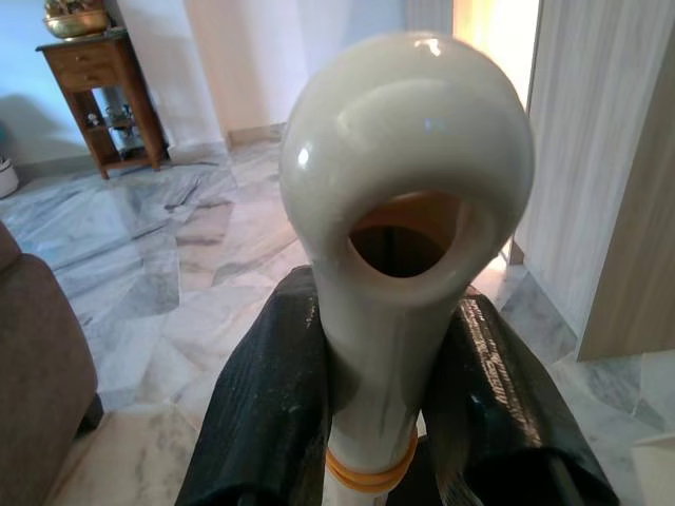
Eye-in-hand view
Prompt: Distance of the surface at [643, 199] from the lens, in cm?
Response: Approximately 75.0 centimeters.

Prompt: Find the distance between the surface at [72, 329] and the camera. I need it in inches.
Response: Somewhere near 34.3 inches.

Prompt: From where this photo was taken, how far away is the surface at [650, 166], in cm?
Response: The camera is 71.3 centimeters from the surface at [650, 166].

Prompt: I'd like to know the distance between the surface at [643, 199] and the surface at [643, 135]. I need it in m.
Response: Estimated: 0.123 meters.

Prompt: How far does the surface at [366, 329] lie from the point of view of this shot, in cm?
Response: The camera is 6.4 centimeters from the surface at [366, 329].

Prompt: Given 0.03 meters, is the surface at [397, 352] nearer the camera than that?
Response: No.

